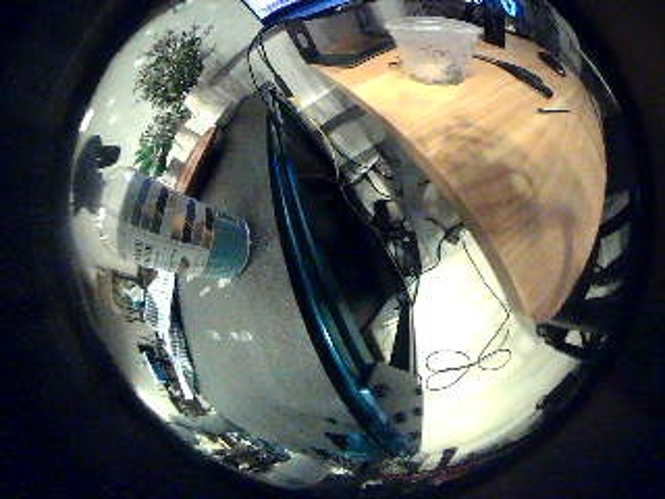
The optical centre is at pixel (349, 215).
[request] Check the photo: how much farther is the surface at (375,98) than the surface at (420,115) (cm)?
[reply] about 3.2 centimeters
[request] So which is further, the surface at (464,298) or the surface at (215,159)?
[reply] the surface at (464,298)
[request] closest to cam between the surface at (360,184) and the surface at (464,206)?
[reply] the surface at (464,206)
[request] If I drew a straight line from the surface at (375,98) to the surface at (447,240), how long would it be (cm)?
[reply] about 78.2 centimeters
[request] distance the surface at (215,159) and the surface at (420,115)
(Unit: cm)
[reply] about 42.2 centimeters
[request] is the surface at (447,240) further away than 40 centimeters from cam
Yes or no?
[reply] yes
